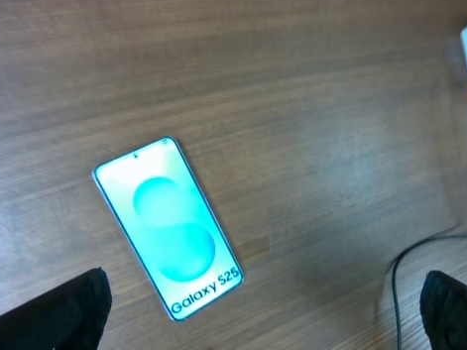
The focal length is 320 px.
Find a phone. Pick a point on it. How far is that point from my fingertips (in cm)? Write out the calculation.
Where the fingertips would meet: pixel (267, 286), depth ≈ 9.5 cm
Phone: pixel (156, 199), depth ≈ 26.4 cm
Ahead = object depth − fingertip depth = 26.4 − 9.5 = 16.9 cm
Right of the fingertips ≈ -9.3 cm
Down from the fingertips ≈ -1.1 cm
Straight-line distance = √(ahead² + right² + down²) = √(16.9² + (-9.3)² + (-1.1)²) = 19.3 cm
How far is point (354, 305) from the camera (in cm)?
34.3
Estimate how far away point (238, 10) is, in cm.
30.6
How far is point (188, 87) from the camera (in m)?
0.28
